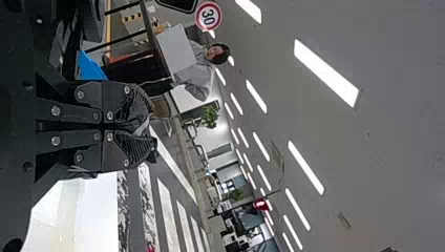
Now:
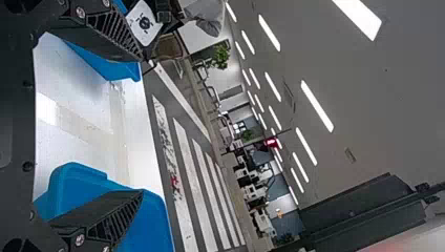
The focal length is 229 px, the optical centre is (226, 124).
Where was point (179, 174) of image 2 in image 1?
[159, 244]
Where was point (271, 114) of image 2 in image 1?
[260, 174]
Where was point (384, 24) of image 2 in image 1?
[361, 93]
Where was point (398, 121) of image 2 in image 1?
[388, 185]
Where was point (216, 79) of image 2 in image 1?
[205, 137]
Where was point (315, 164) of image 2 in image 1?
[308, 229]
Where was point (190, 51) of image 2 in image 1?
[180, 110]
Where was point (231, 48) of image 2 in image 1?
[220, 109]
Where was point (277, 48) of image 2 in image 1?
[264, 110]
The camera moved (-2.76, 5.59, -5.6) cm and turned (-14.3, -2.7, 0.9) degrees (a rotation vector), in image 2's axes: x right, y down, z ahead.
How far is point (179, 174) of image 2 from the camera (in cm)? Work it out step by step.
Same point in image 1: (159, 244)
Lens distortion: small
With the camera's turn undone = (159, 244) rotated by (14.3, 2.7, -0.9) degrees = (177, 178)
Disparity in y = 178 − 174 = 4 px, too small to triangulate
Estimated depth ≈ 318.1 cm
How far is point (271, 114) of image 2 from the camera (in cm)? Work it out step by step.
Same point in image 1: (260, 174)
Lens distortion: small
With the camera's turn undone = (260, 174) rotated by (14.3, 2.7, -0.9) degrees = (271, 116)
Disparity in y = 116 − 114 = 2 px, too small to triangulate
Estimated depth ≈ 758.2 cm
